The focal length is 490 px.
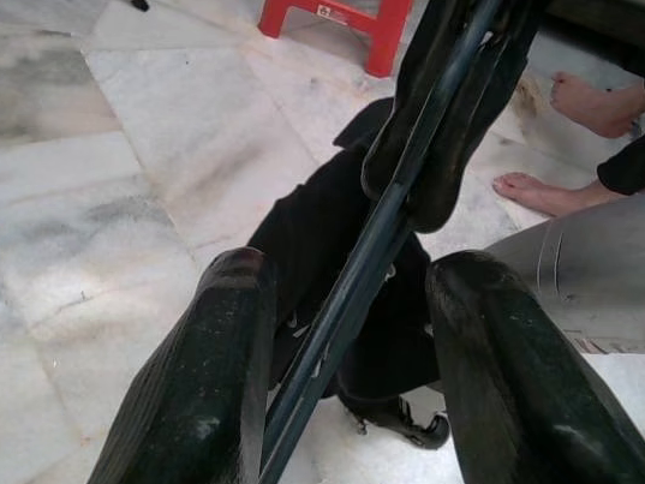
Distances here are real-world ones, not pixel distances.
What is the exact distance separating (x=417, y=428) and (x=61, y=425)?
1.724 feet

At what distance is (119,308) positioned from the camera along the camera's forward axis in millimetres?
796

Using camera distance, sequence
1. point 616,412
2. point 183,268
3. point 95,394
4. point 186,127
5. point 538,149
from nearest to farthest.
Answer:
point 616,412 → point 95,394 → point 183,268 → point 186,127 → point 538,149

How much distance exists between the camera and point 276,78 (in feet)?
3.699

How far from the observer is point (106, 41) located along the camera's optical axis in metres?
1.063

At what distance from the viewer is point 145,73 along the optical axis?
104.4 centimetres

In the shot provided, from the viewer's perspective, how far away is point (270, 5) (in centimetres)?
113.6

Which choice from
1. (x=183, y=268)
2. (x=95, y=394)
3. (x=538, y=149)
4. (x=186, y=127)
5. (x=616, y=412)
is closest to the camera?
(x=616, y=412)

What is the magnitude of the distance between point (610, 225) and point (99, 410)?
716 mm

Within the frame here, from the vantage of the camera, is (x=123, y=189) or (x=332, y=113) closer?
(x=123, y=189)

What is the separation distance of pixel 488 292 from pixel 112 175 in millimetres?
941

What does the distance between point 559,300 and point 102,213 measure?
786 mm

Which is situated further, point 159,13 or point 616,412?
point 159,13

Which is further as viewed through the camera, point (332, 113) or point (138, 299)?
point (332, 113)

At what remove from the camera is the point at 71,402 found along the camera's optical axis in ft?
2.354

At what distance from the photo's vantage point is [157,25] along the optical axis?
44.20 inches

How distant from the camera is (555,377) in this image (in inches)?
2.44

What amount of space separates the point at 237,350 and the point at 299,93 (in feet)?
3.665

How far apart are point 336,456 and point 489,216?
61.7 centimetres

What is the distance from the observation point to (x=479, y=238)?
1.043m

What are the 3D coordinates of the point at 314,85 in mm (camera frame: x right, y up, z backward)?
(-20, 368, -1142)

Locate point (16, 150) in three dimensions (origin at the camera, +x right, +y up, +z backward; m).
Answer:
(-0.569, 0.170, -0.889)

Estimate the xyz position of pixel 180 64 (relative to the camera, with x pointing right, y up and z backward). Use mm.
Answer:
(-318, 399, -1081)
